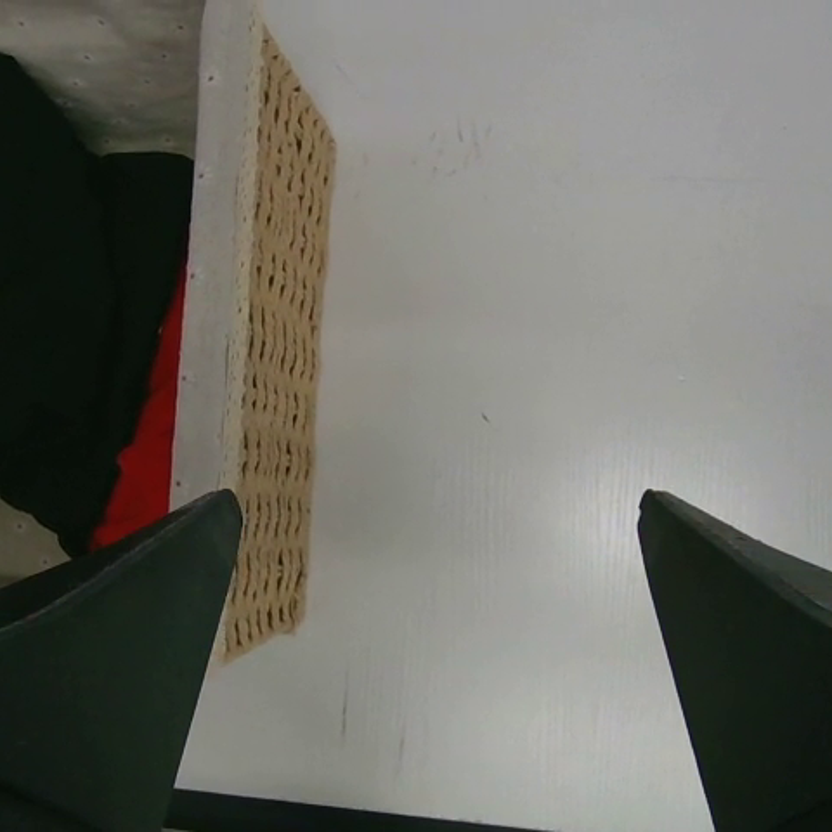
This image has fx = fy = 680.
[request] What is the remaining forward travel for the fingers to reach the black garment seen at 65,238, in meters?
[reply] Approx. 0.275 m.
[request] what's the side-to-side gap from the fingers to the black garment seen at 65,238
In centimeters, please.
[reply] 23.5 cm left.
